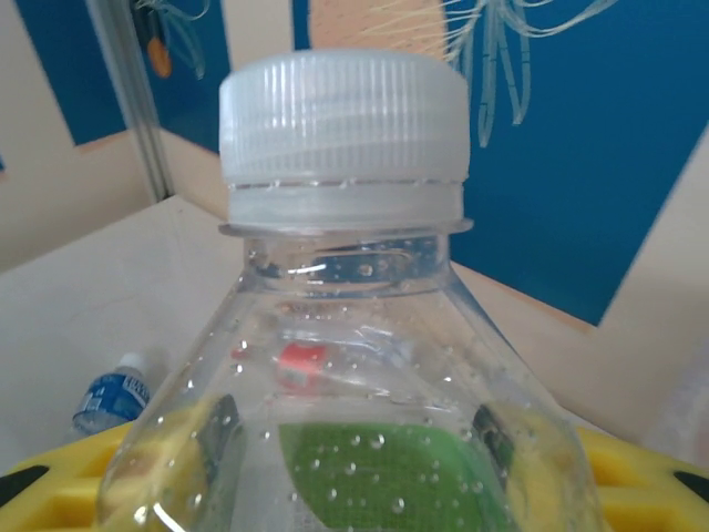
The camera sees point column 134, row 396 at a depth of 45.9 cm.
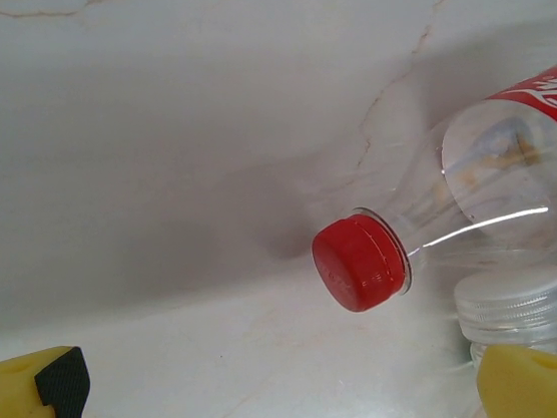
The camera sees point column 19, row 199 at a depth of 13.2 cm.
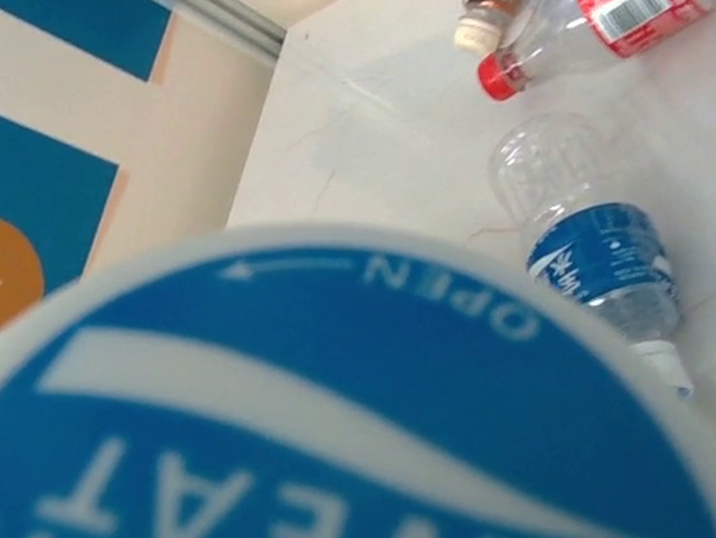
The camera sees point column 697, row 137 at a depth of 34.5 cm.
